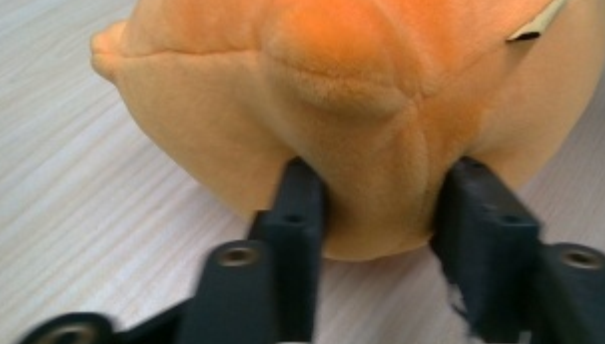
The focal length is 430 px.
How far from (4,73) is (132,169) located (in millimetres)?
119

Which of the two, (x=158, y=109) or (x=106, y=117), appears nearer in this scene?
(x=158, y=109)

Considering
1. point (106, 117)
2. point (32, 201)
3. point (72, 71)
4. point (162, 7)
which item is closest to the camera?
point (162, 7)

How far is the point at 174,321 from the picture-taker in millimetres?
69

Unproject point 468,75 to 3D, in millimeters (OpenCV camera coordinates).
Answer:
(32, -18, 80)

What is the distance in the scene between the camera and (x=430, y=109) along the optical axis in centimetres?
8.0

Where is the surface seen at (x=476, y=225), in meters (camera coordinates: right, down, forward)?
(0.031, 0.009, 0.074)

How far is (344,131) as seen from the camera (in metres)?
0.082

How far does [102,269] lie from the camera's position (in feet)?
0.527

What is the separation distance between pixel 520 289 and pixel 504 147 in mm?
33

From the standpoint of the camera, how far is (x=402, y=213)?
0.302ft

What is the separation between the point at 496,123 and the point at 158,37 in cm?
7.5

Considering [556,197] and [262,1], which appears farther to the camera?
[556,197]

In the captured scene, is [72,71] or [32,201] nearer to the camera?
[32,201]

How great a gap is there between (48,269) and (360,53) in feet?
0.480

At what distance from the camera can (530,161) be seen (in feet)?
0.326

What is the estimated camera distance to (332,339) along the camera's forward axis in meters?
0.131

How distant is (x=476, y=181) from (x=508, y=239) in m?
0.016

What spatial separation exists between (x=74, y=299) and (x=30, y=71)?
0.148 meters

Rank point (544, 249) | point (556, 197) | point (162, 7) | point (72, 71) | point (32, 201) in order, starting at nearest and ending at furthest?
point (544, 249) < point (162, 7) < point (556, 197) < point (32, 201) < point (72, 71)

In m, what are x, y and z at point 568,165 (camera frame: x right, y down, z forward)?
(0.099, -0.003, 0.152)

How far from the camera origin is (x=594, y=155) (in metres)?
0.152

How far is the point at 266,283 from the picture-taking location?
0.064 metres
